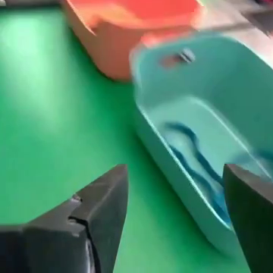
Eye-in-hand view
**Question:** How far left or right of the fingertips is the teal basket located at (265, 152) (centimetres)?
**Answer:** Right: 16.3 centimetres.

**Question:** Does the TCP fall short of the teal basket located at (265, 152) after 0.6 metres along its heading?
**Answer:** No.

